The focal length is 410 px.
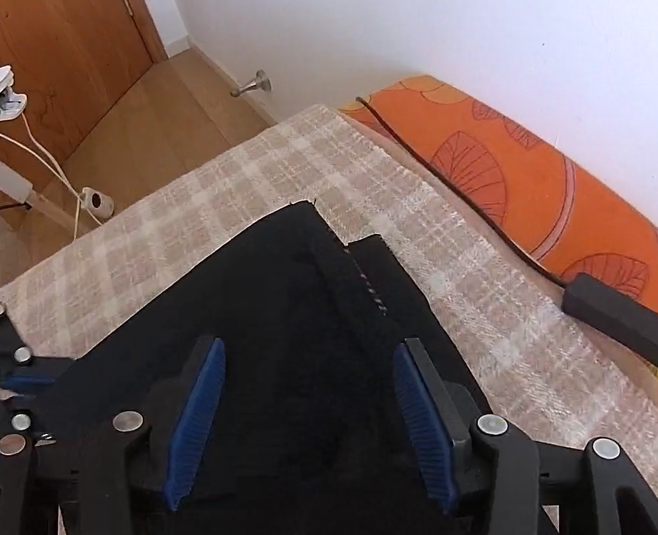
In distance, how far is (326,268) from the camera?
0.665ft

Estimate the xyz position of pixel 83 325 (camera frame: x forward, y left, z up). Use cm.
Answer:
(21.4, 14.5, -3.7)

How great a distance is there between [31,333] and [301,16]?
0.459 m

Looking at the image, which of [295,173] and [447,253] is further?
[295,173]

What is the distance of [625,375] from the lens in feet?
0.472

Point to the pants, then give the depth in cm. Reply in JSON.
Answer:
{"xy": [287, 308], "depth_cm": 19.4}

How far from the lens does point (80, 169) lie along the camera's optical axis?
0.961 meters

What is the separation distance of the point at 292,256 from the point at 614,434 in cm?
17.5

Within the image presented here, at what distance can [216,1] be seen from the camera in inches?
28.39

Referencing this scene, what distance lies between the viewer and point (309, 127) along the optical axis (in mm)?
285

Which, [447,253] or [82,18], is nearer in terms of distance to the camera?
[447,253]

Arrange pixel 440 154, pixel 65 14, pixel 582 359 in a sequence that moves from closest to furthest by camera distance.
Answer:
pixel 582 359, pixel 440 154, pixel 65 14

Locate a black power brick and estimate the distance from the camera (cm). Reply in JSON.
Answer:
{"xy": [625, 321], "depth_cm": 15.0}

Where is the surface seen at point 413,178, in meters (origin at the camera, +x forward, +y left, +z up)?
(0.235, -0.050, 0.051)

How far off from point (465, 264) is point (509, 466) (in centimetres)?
13.7

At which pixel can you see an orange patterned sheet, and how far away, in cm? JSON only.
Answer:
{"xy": [618, 202], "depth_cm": 20.6}

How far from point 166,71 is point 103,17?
0.290m

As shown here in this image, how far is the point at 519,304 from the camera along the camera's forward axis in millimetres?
177

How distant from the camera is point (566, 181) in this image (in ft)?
0.731

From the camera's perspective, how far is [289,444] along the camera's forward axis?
0.155m
